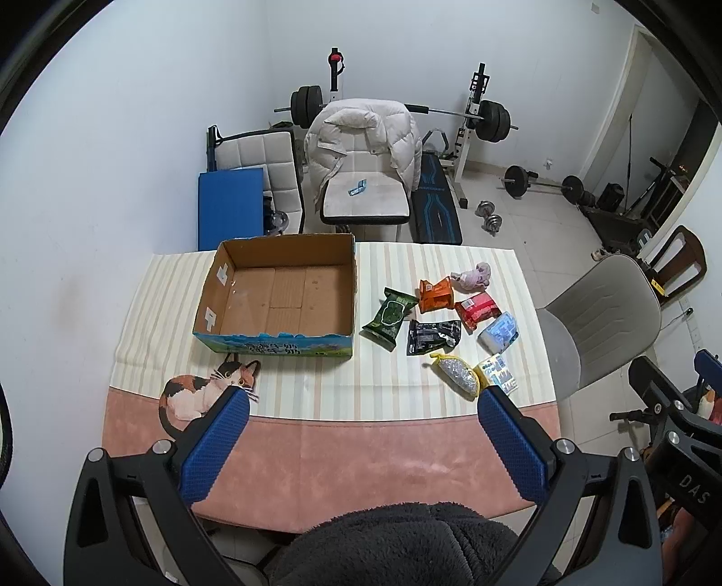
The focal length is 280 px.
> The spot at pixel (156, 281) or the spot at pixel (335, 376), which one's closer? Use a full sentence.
Comparing the spot at pixel (335, 376) with the spot at pixel (156, 281), the nearer to the camera is the spot at pixel (335, 376).
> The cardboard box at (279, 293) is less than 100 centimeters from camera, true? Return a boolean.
true
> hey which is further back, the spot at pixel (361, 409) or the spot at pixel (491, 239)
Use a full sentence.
Of the two, the spot at pixel (361, 409) and the spot at pixel (491, 239), the farther is the spot at pixel (491, 239).
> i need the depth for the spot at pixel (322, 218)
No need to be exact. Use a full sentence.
The spot at pixel (322, 218) lies at roughly 120 centimeters from the camera.
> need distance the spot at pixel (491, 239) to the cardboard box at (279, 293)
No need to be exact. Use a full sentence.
As the crow flies, the spot at pixel (491, 239) to the cardboard box at (279, 293) is 158 centimeters.
